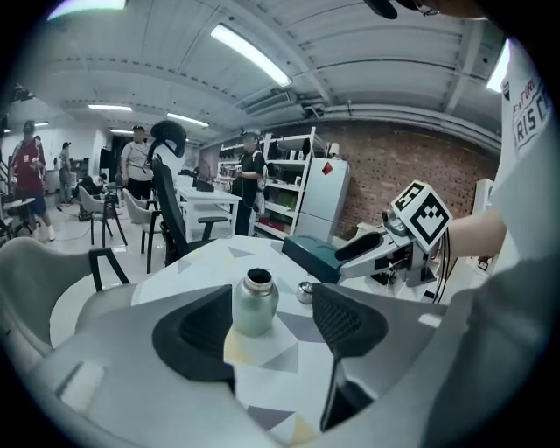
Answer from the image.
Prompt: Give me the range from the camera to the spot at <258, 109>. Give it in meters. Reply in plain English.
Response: Roughly 2.34 meters.

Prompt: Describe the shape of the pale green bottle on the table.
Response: It is a rounded cylinder that narrows at the shoulders to a short round neck.

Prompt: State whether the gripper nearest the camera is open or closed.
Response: Open

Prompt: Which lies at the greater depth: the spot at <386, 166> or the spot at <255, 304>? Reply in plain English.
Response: It would be the spot at <386, 166>.

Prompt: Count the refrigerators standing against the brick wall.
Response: One

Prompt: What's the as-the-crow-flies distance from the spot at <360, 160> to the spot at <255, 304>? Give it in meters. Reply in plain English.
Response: Looks like 2.56 meters.

